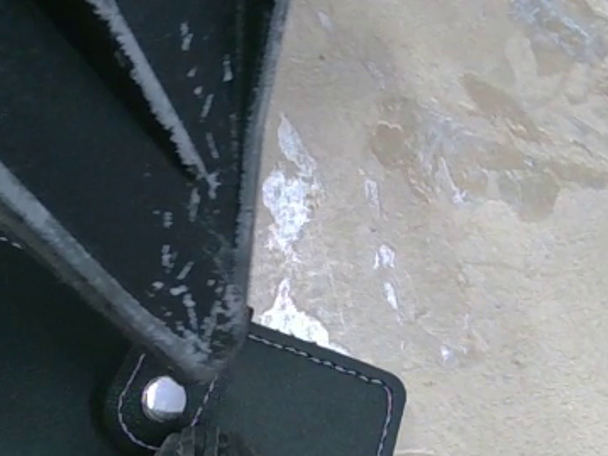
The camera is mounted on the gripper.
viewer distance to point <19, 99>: 8.1 cm
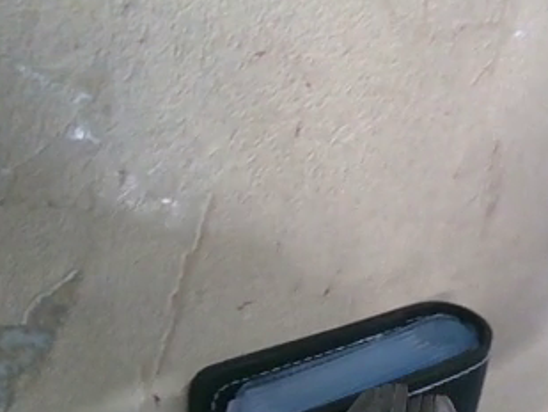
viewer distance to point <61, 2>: 11.9 cm
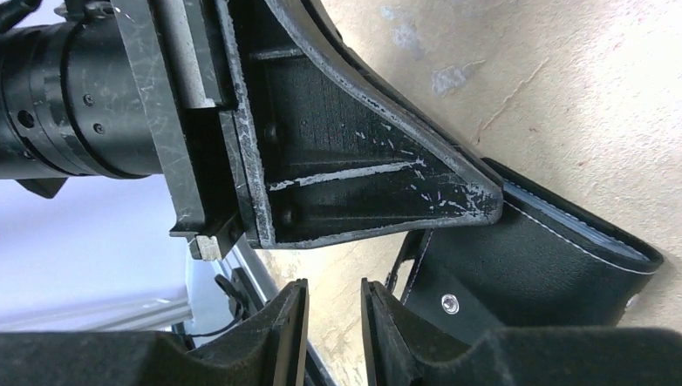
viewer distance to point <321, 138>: 12.4 cm
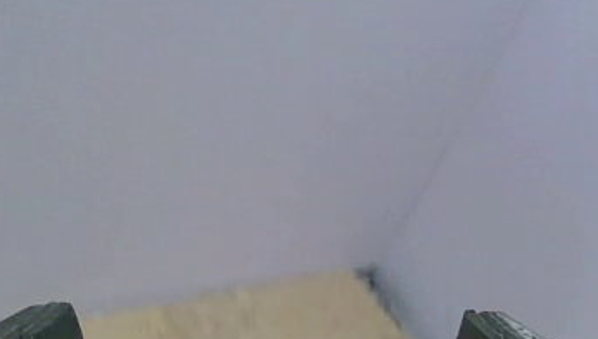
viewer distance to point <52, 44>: 60.9 cm
